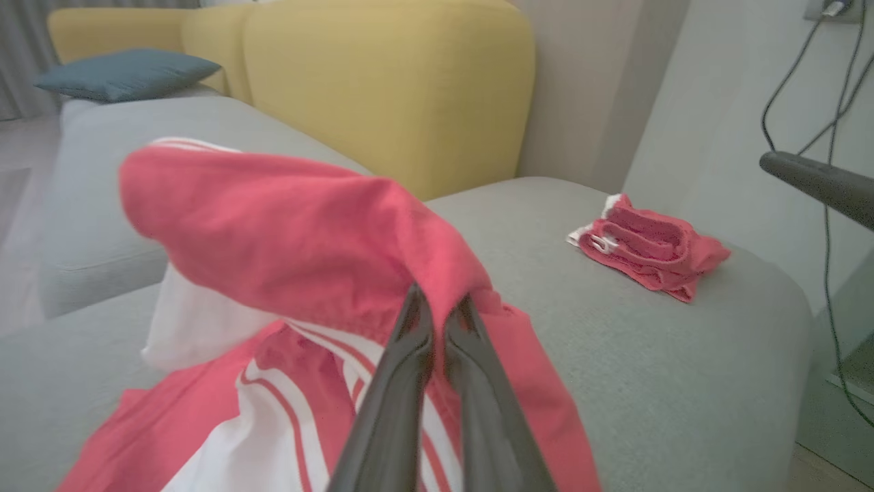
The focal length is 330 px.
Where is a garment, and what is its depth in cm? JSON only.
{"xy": [638, 241], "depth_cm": 39.1}
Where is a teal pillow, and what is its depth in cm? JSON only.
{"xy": [134, 74], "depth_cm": 114.3}
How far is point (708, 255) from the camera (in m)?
0.376
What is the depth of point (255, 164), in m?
0.114
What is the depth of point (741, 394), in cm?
27.9
